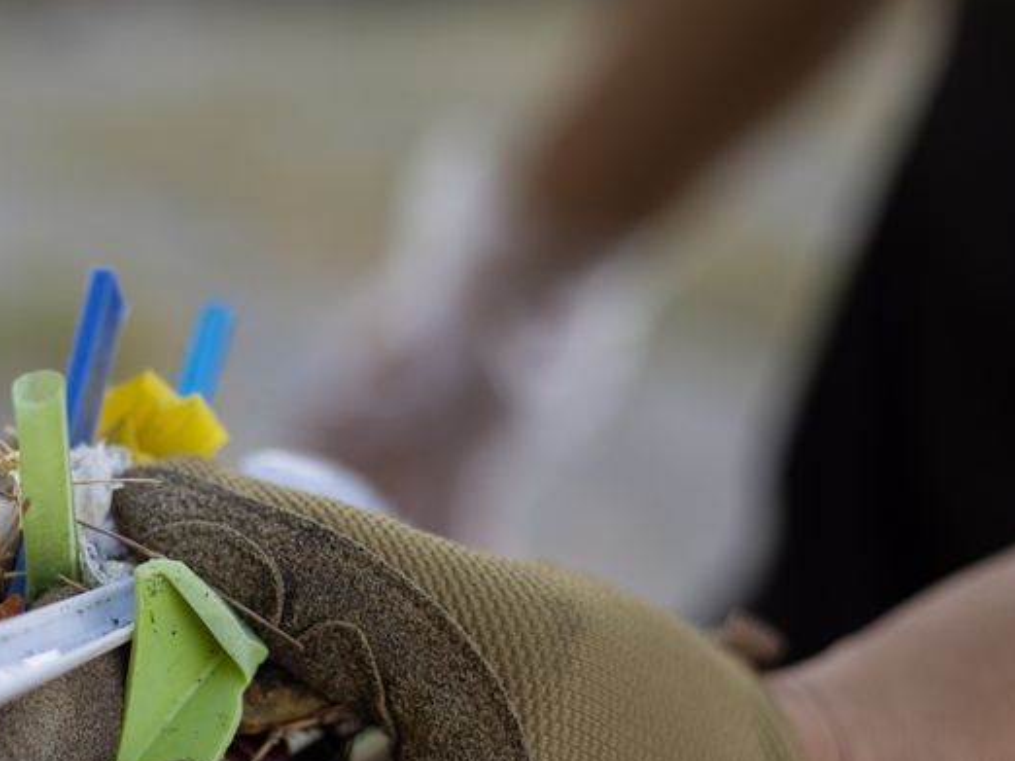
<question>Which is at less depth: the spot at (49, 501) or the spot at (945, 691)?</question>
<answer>The spot at (49, 501).</answer>
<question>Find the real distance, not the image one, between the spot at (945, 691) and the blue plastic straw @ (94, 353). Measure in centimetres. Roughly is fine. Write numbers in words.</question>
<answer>Eighteen centimetres.</answer>
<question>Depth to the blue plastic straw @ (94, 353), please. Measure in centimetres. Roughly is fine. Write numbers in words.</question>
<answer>Thirty-six centimetres.</answer>
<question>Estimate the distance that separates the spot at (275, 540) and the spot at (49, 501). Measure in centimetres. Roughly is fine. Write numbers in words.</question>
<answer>Four centimetres.</answer>
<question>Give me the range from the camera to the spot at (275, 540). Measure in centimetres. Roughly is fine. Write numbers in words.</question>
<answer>Thirty-two centimetres.</answer>
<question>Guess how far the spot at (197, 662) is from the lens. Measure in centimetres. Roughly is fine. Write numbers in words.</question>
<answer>Thirty-two centimetres.</answer>
